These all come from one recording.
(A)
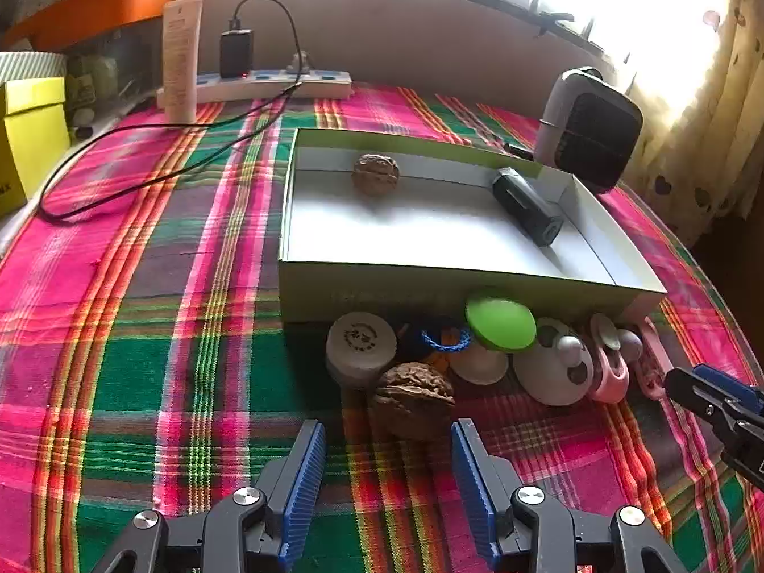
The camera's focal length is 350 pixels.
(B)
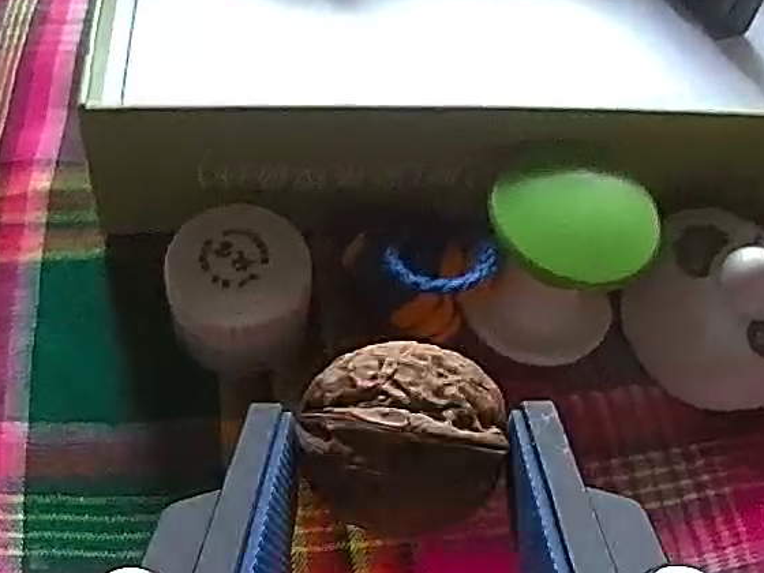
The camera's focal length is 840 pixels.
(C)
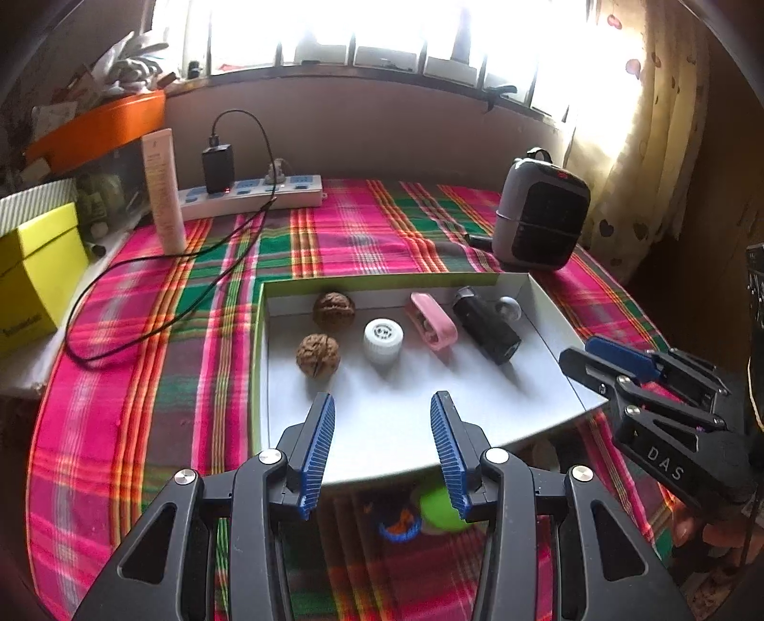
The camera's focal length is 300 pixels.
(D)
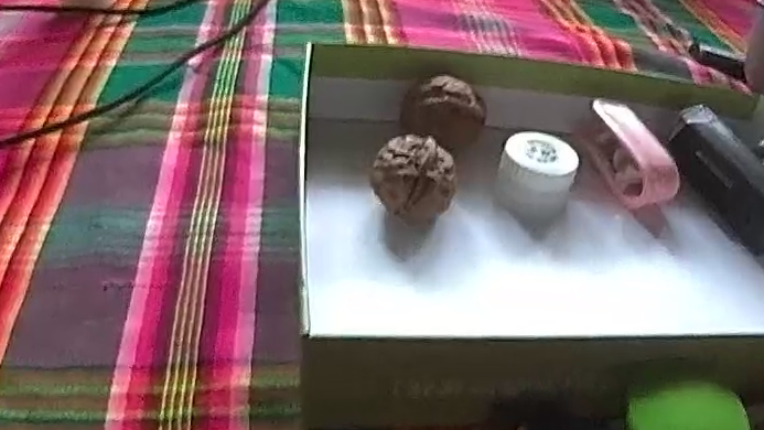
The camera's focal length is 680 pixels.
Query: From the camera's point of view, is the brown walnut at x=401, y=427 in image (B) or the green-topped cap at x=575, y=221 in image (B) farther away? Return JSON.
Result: {"estimate": "green-topped cap"}
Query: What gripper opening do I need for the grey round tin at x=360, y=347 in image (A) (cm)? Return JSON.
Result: {"estimate_cm": 3.0}
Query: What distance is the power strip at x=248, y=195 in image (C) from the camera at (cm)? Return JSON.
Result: {"estimate_cm": 34.5}
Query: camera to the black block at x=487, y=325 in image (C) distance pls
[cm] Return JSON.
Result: {"estimate_cm": 21.5}
